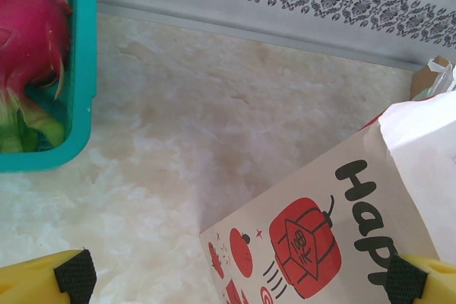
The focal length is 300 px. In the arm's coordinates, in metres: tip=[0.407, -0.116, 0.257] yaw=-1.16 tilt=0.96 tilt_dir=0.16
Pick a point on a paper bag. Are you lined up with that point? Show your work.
Paper bag: at (299, 258)
Going straight down, the gripper lands at: (156, 292)
Offset right in the picture ≈ 0.054 m
Offset up in the picture ≈ 0.013 m
Picture right, in the arm's axes = (cos(yaw), sin(yaw)) = (cos(-1.16), sin(-1.16)) = (0.399, -0.917)
Picture up, in the arm's axes = (-sin(yaw), cos(yaw)) = (0.917, 0.399)
Move = offset right · picture right + offset up · picture up = 0.054 · (0.399, -0.917) + 0.013 · (0.917, 0.399) = (0.033, -0.044) m
Goal = tip + move = (0.407, -0.116) + (0.033, -0.044) = (0.440, -0.160) m
Distance to move = √(0.033² + (-0.044)²) = 0.055 m
Lined up (within 0.02 m)? 0.055 ≥ 0.02, so no
